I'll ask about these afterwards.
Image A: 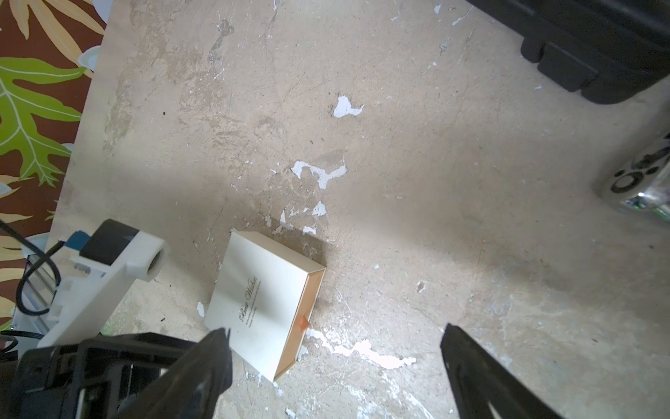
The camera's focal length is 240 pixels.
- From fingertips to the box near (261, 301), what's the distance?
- 13.3 cm
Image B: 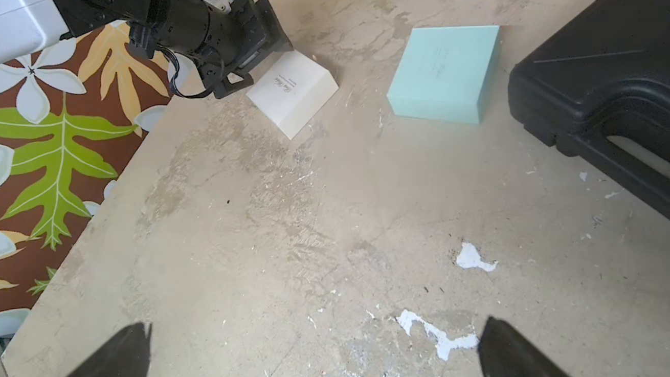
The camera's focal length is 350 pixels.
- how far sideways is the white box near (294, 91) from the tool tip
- 2.6 cm to the left
